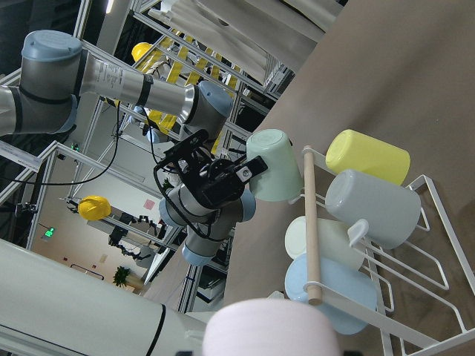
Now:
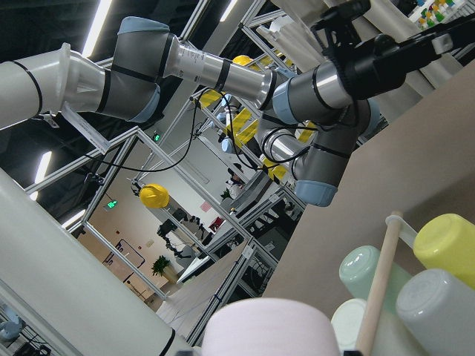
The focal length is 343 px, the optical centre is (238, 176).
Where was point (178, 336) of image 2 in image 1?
[169, 308]
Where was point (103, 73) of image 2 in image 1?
[10, 92]
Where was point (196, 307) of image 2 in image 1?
[172, 294]
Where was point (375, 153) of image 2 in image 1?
[291, 103]
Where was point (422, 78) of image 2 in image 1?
[312, 25]
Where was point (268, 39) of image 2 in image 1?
[162, 20]
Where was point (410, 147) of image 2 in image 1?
[317, 89]
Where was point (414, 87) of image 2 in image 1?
[308, 35]
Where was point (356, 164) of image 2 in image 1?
[277, 117]
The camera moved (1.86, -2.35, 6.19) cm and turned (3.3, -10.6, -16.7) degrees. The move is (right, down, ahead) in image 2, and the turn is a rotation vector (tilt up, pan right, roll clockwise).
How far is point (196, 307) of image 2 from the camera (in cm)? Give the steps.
Match in image 1: (172, 294)
Lens distortion: small
With the camera's turn undone = (172, 294) rotated by (-3.3, 10.6, 16.7) degrees = (201, 298)
Disparity in y = 298 - 307 = -9 px, too small to triangulate
Depth ~ 175.7 cm
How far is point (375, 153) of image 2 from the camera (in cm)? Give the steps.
Match in image 1: (291, 103)
Lens distortion: small
With the camera's turn undone = (291, 103) rotated by (-3.3, 10.6, 16.7) degrees = (374, 148)
Disparity in y = 148 - 153 = -5 px, too small to triangulate
Depth ~ 123.5 cm
